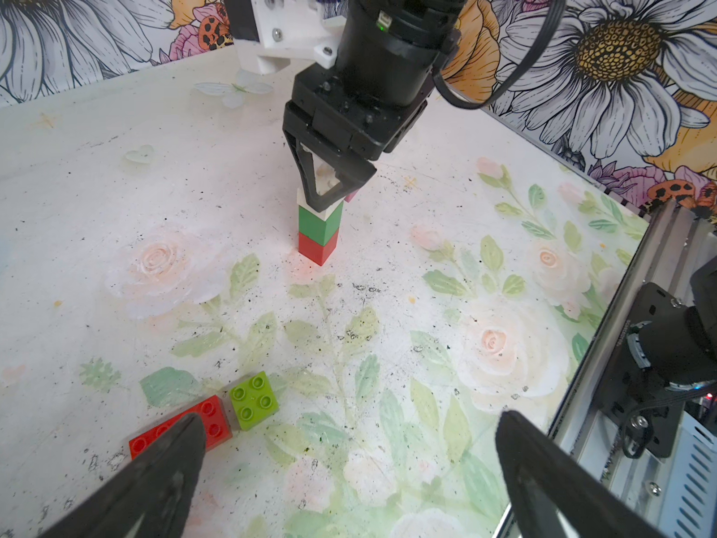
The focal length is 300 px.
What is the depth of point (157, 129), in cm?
41.2
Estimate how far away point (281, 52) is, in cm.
20.2
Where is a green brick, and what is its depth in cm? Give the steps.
Position in the image: (252, 395)
Edge pixels: (234, 409), (273, 393)
Apparent span = sqrt((273 - 234)^2 + (409 - 393)^2) = 42 px
Actual span ≈ 3.2 cm
Depth = focal length * actual span / apparent span = 300 * 3.2 / 42 = 22.9 cm
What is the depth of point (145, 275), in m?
0.304
